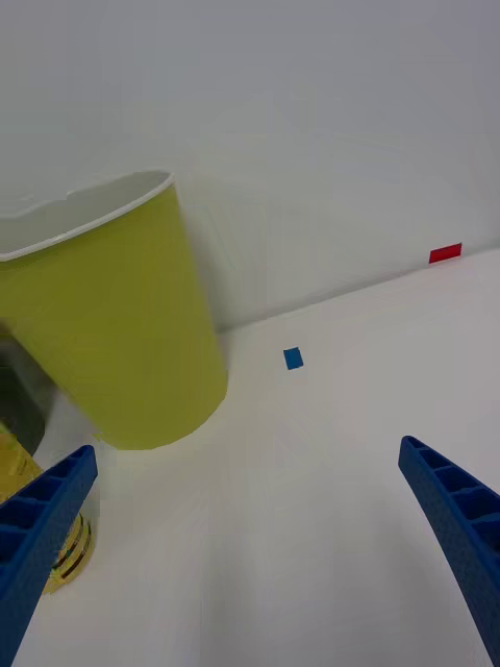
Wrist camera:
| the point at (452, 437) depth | 13 inches |
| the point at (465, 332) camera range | 17 inches |
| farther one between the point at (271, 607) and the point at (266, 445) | the point at (266, 445) |
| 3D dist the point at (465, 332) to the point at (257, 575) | 12 inches |
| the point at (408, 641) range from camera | 9 inches |
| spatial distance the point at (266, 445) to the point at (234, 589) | 5 inches |
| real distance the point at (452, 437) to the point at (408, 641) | 6 inches |
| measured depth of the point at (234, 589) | 11 inches |
